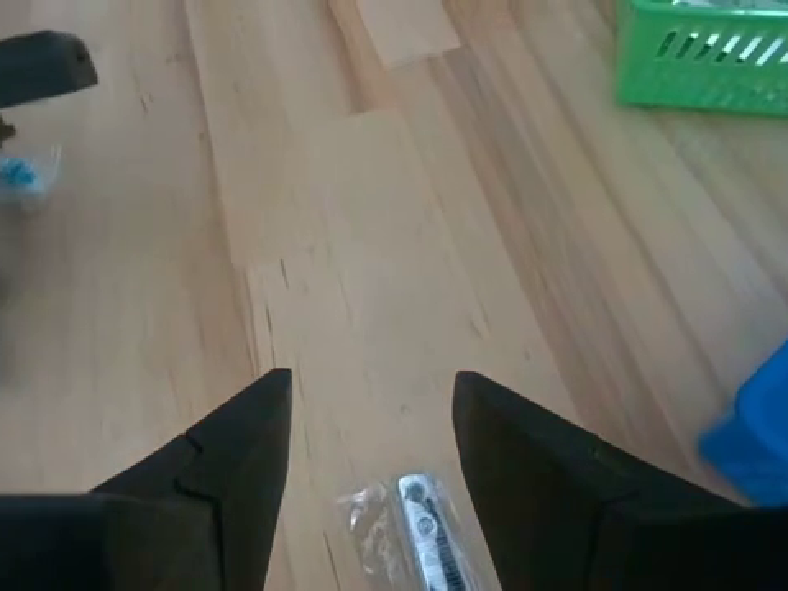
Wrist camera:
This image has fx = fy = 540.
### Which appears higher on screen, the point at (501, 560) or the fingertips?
In the picture, the fingertips appear higher than the point at (501, 560).

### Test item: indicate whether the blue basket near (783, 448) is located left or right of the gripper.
Right, I think.

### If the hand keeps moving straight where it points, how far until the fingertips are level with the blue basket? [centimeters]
1.0 cm more.

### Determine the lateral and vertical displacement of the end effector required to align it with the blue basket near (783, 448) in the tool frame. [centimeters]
The gripper should go 9.6 cm right and 2.2 cm down.

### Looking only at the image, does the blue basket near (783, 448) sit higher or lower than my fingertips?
The blue basket near (783, 448) is lower in the image.

